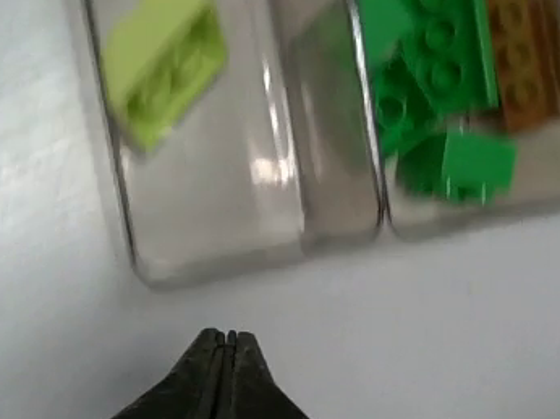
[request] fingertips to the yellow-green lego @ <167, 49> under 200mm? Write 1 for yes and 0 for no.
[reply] 1
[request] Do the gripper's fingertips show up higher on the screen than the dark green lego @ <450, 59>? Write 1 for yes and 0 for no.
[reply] 0
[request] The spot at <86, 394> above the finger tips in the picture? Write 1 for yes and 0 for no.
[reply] 0
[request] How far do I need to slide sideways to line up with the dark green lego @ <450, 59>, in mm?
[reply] right 81
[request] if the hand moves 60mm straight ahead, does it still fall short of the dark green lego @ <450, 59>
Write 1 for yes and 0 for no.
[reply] 1
